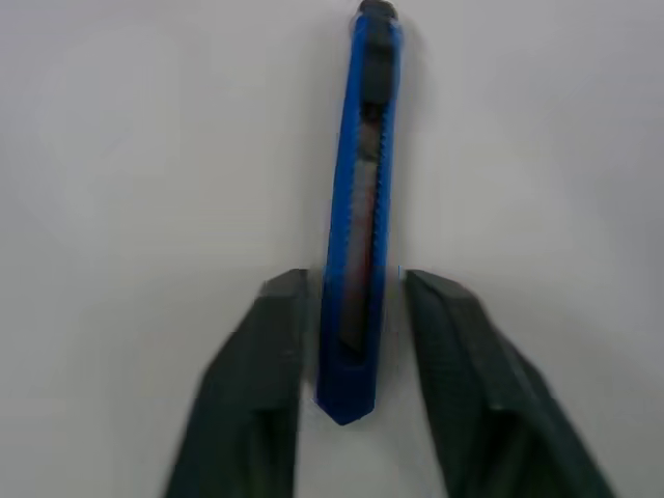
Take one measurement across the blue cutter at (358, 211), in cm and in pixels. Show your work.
True size: about 1.5 cm
Edge pixels: (331, 210), (389, 214)
Apparent size = sqrt((389 - 331)^2 + (214 - 210)^2) = 58 px
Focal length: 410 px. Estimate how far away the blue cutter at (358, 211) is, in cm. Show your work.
Depth = focal length * true size / apparent size = 410 * 1.5 / 58 = 10.6 cm
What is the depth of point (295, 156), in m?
0.107
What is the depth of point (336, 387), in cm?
9.8
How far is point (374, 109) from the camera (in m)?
0.107
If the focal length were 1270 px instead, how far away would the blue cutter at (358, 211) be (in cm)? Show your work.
Depth = focal length * true size / apparent size = 1270 * 1.5 / 58 = 32.8 cm
